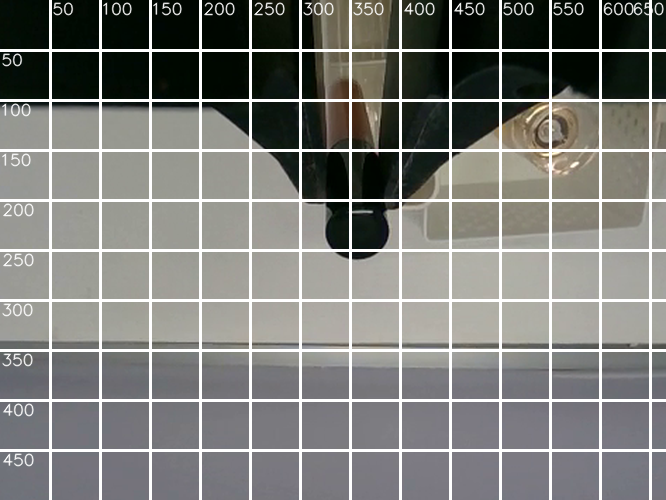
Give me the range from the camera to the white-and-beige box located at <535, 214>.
13 inches.
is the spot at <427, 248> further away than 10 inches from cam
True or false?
True.
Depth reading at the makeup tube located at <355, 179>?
5 inches.
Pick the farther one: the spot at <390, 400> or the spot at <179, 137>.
The spot at <390, 400>.
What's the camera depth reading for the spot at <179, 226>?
16 inches.
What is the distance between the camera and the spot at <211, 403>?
17 inches.
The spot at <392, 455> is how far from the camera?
15 inches.
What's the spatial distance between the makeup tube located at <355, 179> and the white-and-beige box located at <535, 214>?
9 inches.
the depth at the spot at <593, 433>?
16 inches.
